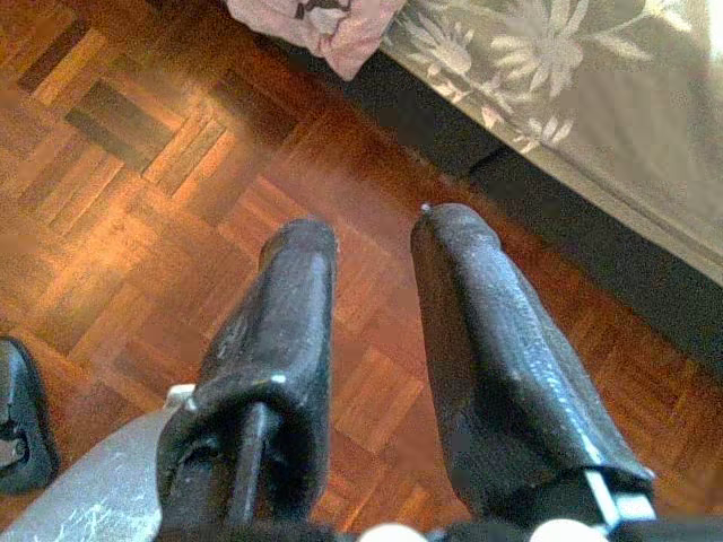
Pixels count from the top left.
**Question:** From the camera's point of view, is point column 575, row 173 or point column 170, row 184 farther away?
**Answer:** point column 170, row 184

**Question:** does the camera sit more than 1 meter from point column 651, row 236
Write 1 for yes and 0 for no.
**Answer:** 0

**Question:** Give me the depth of point column 236, row 35.
**Answer:** about 0.698 meters

**Question:** Need depth of point column 349, row 513 from the camera.
**Answer:** about 0.691 meters

**Question:** Measure the straight-line distance from point column 349, row 513 to point column 170, row 184.
**Answer:** about 0.571 meters

**Question:** Please estimate how far point column 236, row 35 lies from point column 651, row 236.
**Answer:** about 0.652 meters

**Question:** How far from the camera would you say point column 92, row 394 is?
**Answer:** about 0.626 meters

**Question:** Between point column 92, row 394 and point column 98, row 60, how far is it?
**Answer:** about 0.488 meters

